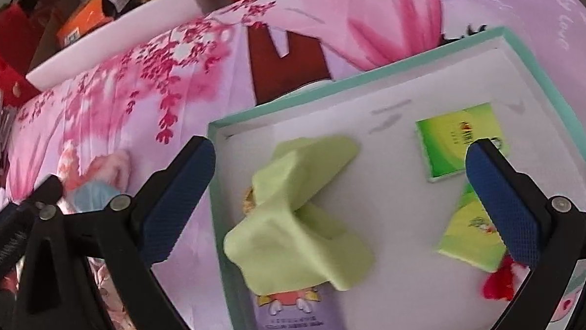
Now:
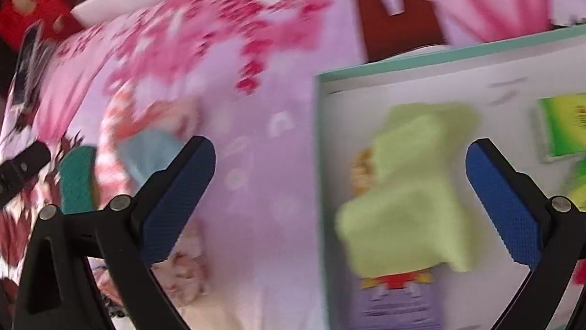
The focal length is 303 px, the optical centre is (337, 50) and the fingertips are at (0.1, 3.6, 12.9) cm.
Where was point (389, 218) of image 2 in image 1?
[260, 244]
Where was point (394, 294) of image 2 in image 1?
[288, 310]
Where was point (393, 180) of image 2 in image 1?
[256, 212]
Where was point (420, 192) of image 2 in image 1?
[274, 220]
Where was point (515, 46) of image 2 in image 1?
[398, 70]
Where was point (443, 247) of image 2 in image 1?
[317, 269]
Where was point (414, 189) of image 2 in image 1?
[268, 218]
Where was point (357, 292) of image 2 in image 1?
[257, 308]
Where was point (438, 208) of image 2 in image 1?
[297, 235]
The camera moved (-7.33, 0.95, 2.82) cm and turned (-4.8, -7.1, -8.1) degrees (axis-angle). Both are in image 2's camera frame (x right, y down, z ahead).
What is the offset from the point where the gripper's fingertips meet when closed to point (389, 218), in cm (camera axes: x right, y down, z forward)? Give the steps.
Same point in image 1: (260, 244)
Lens distortion: too large to triangulate
Depth ≈ 14.9 cm
Right of the camera ≈ 2.9 cm
Down from the camera ≈ 9.4 cm
From the fingertips = (right, down, depth) − fingertips = (2.9, 9.4, 14.9) − (0.1, 3.6, 12.9) = (2.8, 5.8, 2.0) cm
Would closing now pinch that exact spot? no
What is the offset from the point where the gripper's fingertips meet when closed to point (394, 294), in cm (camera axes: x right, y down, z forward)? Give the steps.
Same point in image 1: (288, 310)
Lens distortion: too large to triangulate
Depth ≈ 13.9 cm
Right of the camera ≈ 3.5 cm
Down from the camera ≈ 15.0 cm
From the fingertips = (right, down, depth) − fingertips = (3.5, 15.0, 13.9) − (0.1, 3.6, 12.9) = (3.4, 11.4, 1.0) cm
Would closing now pinch that exact spot? no
